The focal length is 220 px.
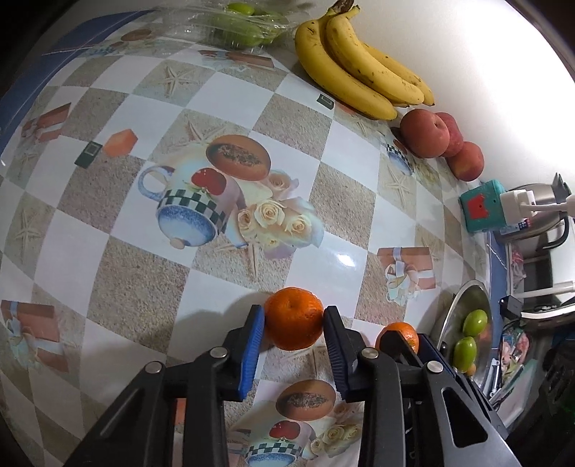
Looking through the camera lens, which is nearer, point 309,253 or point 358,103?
point 309,253

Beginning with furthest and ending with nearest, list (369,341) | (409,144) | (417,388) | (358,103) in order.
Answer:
(409,144), (358,103), (369,341), (417,388)

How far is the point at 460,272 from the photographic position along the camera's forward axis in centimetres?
25.7

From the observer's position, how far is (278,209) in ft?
0.54

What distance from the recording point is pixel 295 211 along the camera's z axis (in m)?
0.17

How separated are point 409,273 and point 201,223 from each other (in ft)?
0.66

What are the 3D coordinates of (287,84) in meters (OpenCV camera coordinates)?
(-0.004, -0.184, 0.190)

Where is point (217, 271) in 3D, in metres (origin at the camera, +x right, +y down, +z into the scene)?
(-0.049, 0.012, 0.141)

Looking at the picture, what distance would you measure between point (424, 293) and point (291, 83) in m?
0.28

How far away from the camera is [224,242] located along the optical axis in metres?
0.15

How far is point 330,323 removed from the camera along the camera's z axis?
0.10 metres

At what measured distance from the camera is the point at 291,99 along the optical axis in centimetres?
18.7

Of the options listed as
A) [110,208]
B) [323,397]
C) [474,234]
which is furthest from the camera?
[474,234]

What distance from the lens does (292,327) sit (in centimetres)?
11.7

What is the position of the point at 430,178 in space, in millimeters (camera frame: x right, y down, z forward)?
(201, -107, 260)

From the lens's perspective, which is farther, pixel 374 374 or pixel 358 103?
pixel 358 103

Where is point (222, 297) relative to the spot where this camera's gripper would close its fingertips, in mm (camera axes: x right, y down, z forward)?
(-45, -5, 9)

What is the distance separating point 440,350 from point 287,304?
20.5 cm

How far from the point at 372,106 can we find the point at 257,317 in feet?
0.85

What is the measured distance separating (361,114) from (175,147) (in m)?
0.22

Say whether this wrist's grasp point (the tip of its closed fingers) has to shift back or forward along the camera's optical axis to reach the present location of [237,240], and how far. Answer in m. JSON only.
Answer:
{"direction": "forward", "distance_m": 0.019}

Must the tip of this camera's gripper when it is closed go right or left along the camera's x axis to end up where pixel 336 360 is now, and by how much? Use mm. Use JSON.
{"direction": "right", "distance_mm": 19}

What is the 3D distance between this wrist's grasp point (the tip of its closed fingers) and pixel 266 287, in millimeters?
29

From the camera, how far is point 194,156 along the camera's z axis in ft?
0.48

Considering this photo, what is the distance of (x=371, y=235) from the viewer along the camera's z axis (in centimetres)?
19.5

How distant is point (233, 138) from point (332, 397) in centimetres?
23.0
